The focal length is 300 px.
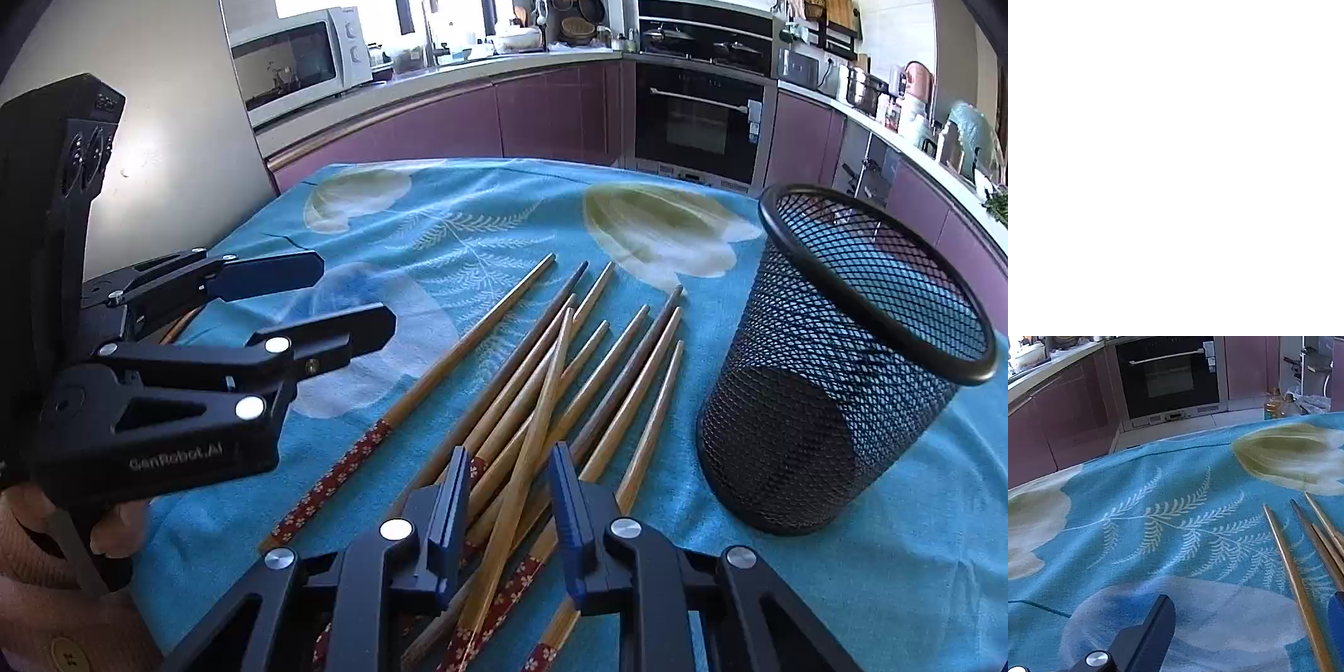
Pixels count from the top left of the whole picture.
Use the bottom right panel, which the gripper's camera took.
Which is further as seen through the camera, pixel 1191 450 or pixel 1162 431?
pixel 1162 431

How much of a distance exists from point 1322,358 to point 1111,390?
5.125 ft

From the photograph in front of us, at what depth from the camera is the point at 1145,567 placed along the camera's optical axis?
0.671ft

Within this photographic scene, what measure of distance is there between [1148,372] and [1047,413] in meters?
1.34

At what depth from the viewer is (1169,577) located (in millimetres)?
192

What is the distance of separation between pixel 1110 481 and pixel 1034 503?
8.9cm

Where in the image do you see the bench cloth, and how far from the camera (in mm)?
(1053, 597), 198 mm

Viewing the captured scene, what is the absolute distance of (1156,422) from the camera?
2446mm

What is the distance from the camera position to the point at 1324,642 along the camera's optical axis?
13.3 cm

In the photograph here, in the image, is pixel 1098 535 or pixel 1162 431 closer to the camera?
pixel 1098 535

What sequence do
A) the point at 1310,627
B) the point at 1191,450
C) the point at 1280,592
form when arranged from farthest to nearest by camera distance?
the point at 1191,450 → the point at 1280,592 → the point at 1310,627

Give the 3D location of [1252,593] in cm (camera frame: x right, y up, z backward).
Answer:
(4.5, -5.4, -17.1)

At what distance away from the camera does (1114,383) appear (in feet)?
7.28

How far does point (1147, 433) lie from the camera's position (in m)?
2.32

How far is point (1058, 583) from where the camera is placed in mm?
207

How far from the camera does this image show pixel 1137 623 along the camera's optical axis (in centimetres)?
17.0

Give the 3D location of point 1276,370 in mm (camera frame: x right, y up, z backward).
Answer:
(723, 1053, -2086)

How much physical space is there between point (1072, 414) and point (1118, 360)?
3.291 feet
